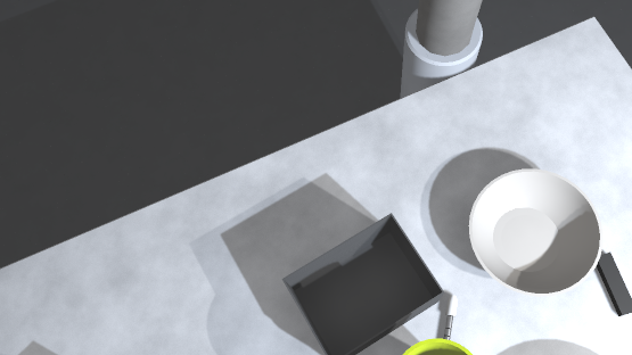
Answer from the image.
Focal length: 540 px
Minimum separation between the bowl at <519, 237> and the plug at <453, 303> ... 4.2 centimetres
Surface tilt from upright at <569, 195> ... 28 degrees
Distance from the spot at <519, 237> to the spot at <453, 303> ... 10.1 centimetres
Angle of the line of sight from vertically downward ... 22 degrees
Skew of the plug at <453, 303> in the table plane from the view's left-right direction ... 77 degrees
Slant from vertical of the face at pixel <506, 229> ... 90 degrees
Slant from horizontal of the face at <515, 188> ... 52 degrees
